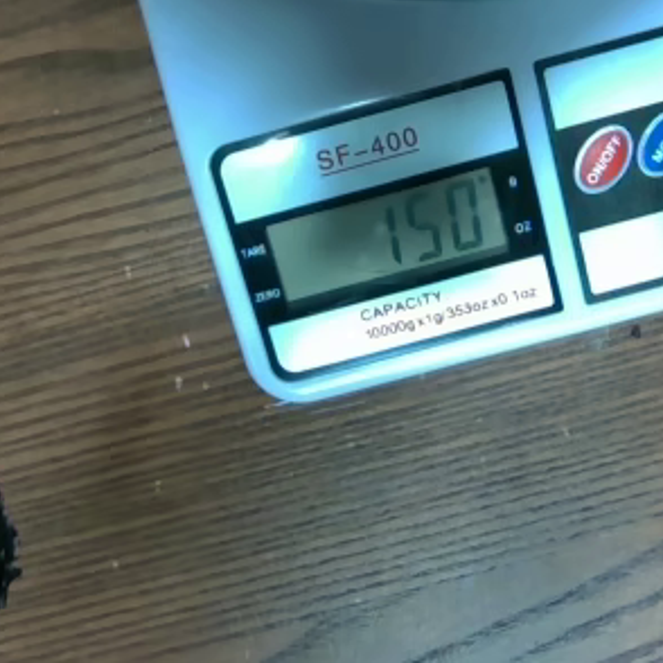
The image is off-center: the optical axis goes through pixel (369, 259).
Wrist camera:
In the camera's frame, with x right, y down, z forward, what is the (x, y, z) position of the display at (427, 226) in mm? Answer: (13, -7, 164)
